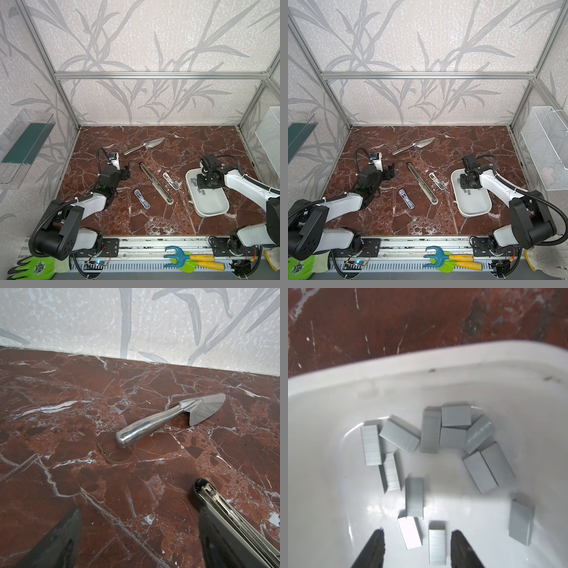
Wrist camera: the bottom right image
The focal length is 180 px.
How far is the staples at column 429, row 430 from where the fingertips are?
Around 61 millimeters.

